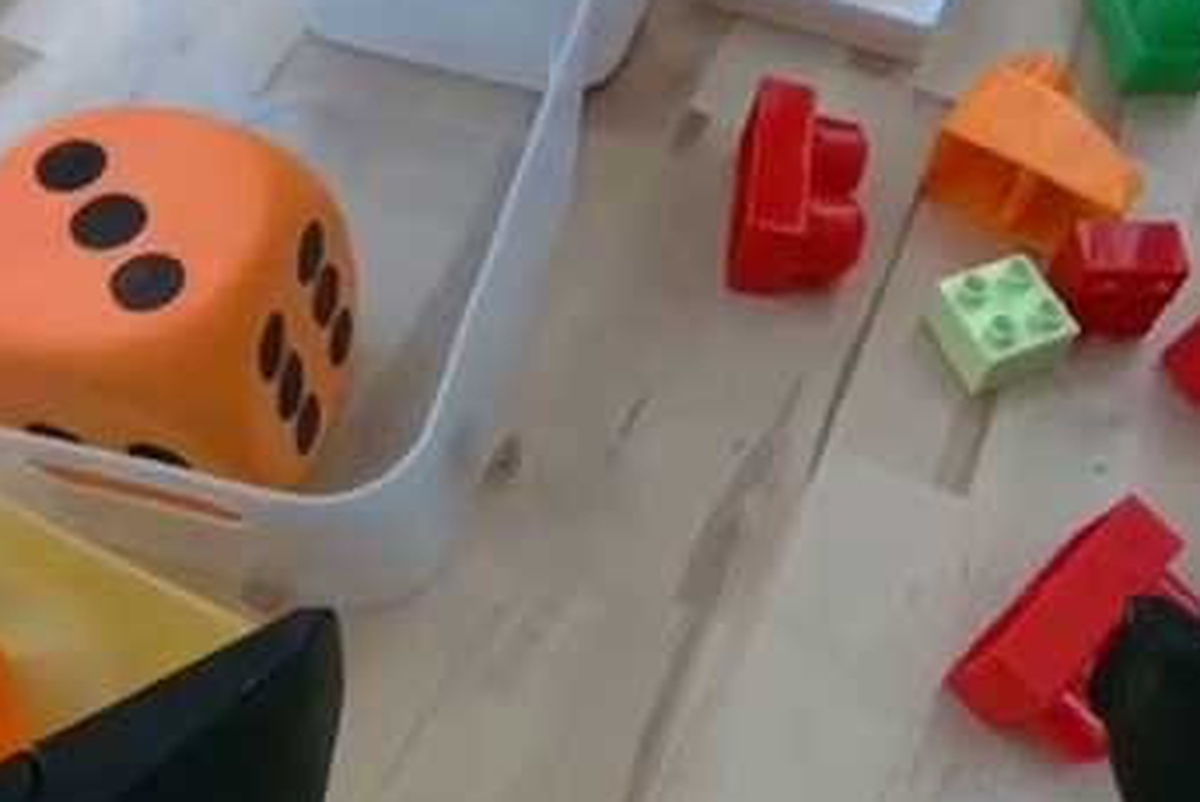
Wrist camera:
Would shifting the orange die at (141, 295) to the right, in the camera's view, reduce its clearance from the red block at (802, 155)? Yes.
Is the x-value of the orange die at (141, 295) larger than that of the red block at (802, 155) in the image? No.
